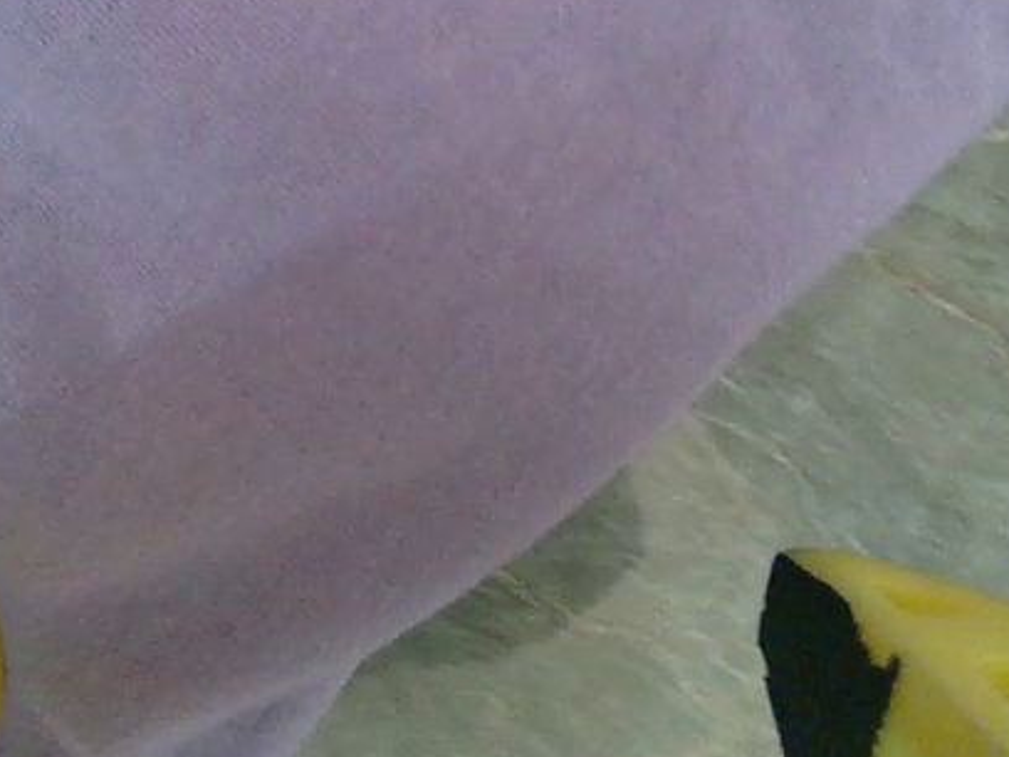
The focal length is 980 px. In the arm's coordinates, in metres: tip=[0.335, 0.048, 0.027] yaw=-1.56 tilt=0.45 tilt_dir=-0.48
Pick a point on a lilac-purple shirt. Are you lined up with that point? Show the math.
Lilac-purple shirt: at (206, 95)
Spot straight below the gripper: (353, 560)
Error right in the image ≈ -0.013 m
Error up in the image ≈ 0.049 m
Image right, in the arm's axes = (cos(yaw), sin(yaw)) = (cos(-1.56), sin(-1.56)) = (0.011, -1.000)
Image up, in the arm's axes = (-sin(yaw), cos(yaw)) = (1.000, 0.011)
Move = error right · image right + error up · image up = -0.013 · (0.011, -1.000) + 0.049 · (1.000, 0.011) = (0.049, 0.014) m
New position = tip + move = (0.335, 0.048) + (0.049, 0.014) = (0.384, 0.062) m
Length of the move = √(0.049² + 0.014²) = 0.051 m
Lined up (within 0.02 m)? 0.051 ≥ 0.02, so no
